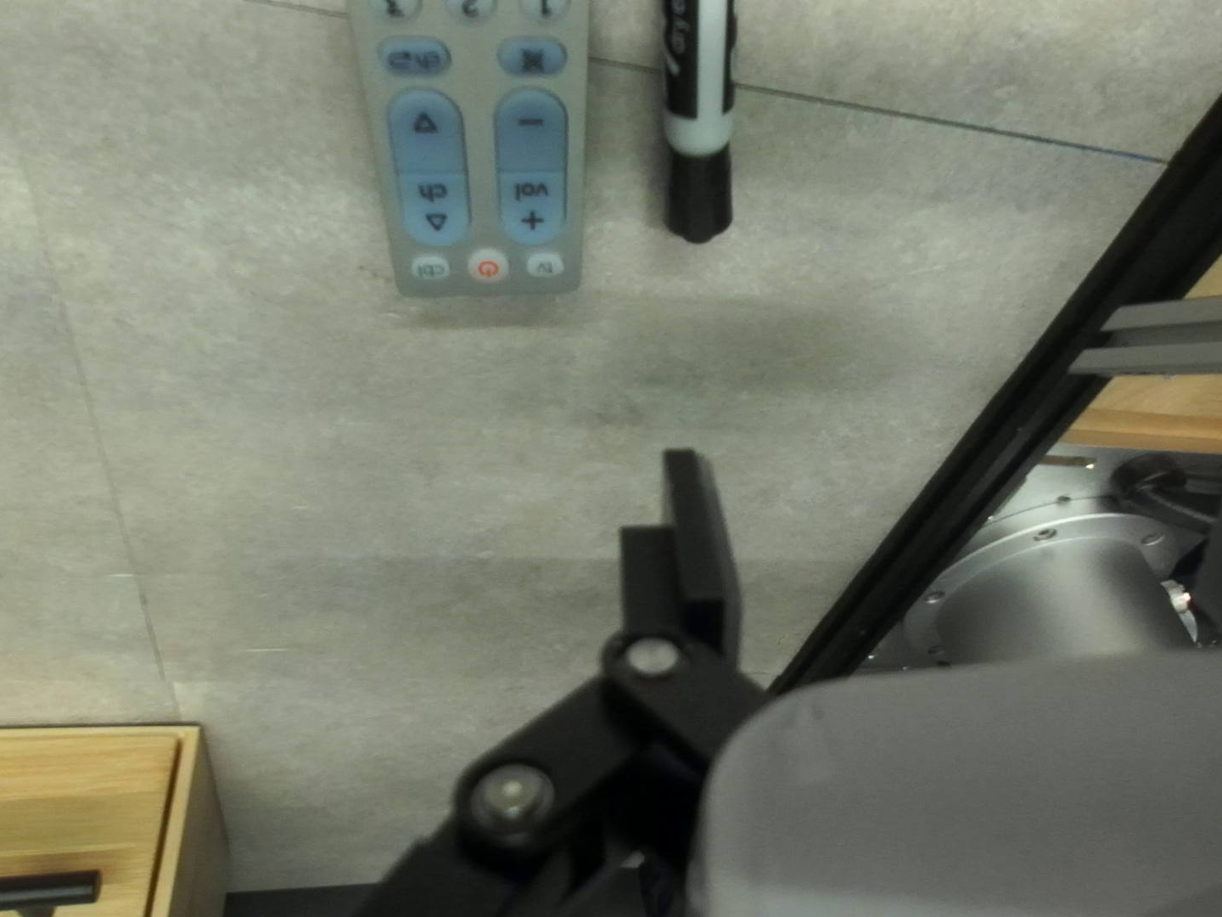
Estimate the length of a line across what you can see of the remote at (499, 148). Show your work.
True span ≈ 4.6 cm
Opposite edges: (373, 148), (584, 148)
Span in pixels = 584 - 373 = 211 px
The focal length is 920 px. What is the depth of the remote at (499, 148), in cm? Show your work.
Depth = focal length · true span / span in pixels = 920 · 4.6 / 211 = 20.1 cm
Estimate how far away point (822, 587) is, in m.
0.411
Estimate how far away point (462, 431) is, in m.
0.303
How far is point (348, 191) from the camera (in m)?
0.230
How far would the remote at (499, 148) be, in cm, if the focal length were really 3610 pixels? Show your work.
Depth = focal length · true span / span in pixels = 3610 · 4.6 / 211 = 78.7 cm
